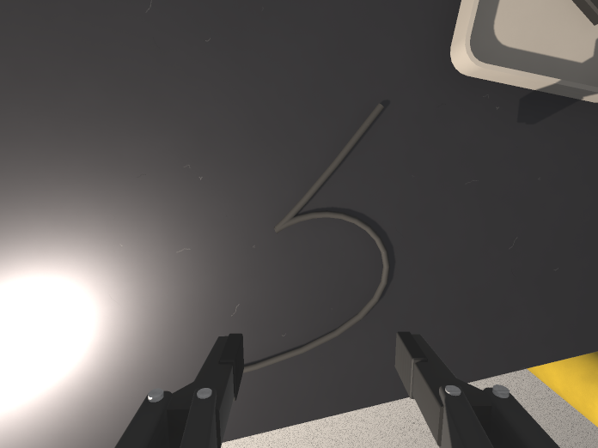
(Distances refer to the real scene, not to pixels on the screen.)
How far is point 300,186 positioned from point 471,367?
23.1 centimetres

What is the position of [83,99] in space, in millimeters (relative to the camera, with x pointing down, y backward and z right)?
(-96, -276, -167)

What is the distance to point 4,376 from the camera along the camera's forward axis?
308 mm

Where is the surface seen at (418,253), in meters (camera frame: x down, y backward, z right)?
(0.026, -0.310, 0.104)

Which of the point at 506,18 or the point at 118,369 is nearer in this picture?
the point at 506,18

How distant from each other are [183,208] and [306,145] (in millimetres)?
113

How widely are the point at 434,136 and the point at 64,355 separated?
0.366 meters

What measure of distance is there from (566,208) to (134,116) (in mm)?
370

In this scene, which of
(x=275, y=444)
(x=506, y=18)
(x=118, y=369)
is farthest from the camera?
(x=275, y=444)

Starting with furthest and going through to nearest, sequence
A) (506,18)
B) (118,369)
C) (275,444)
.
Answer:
1. (275,444)
2. (118,369)
3. (506,18)

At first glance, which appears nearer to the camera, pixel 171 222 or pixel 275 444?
pixel 171 222

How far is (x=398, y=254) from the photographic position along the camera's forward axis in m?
0.309

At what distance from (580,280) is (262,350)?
11.52 inches

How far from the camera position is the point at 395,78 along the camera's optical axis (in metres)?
0.285

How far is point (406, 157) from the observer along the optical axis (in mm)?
296

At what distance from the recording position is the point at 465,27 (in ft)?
0.866

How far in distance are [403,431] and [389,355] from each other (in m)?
1.032

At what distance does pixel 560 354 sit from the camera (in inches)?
13.11

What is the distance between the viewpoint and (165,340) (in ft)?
1.019

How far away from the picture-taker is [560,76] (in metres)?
0.289

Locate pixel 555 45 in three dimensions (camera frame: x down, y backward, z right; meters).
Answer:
(-0.142, -0.285, 0.204)

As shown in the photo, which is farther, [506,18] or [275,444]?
[275,444]

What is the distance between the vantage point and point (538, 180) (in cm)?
30.5
